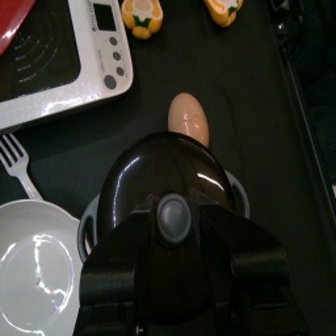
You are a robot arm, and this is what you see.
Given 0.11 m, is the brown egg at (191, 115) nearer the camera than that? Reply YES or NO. NO
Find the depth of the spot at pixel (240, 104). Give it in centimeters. 30.7 cm
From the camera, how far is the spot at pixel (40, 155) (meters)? 0.247 m
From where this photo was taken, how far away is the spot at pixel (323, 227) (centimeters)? 30.8 cm
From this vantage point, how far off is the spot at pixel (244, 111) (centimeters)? 30.7 cm
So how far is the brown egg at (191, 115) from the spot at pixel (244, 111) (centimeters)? 10.2 cm
